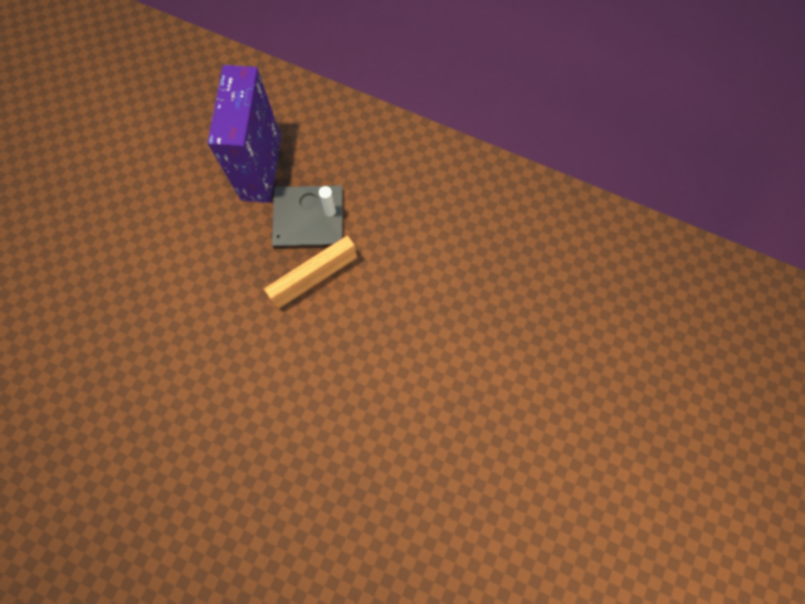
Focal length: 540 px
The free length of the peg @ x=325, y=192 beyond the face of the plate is 51 mm.
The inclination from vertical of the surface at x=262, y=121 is 0°.
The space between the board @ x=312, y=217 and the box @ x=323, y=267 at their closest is 7 mm.
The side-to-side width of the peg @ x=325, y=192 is 14 mm.
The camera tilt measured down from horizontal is 73°.
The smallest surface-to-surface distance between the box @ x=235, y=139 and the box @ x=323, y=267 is 113 mm.
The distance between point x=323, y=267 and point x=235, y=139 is 171 mm.
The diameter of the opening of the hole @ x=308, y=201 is 24 mm.
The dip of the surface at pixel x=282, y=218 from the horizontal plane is 0°.
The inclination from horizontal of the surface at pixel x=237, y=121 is 0°.
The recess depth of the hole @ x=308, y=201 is 6 mm.
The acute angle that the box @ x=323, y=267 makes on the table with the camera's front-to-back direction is 52°.
